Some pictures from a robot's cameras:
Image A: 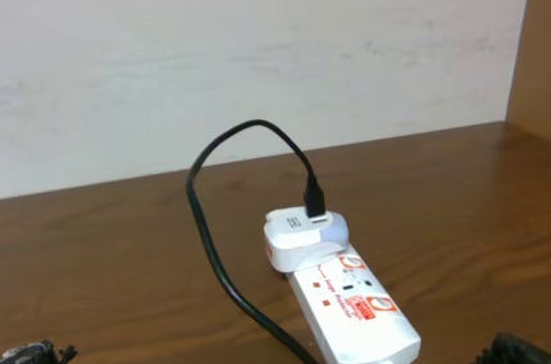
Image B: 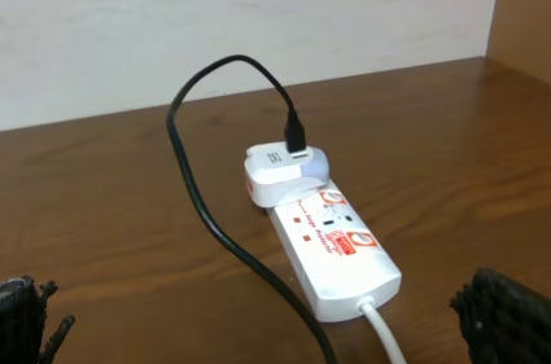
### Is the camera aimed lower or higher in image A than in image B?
Higher.

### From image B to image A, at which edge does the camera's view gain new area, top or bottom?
Top.

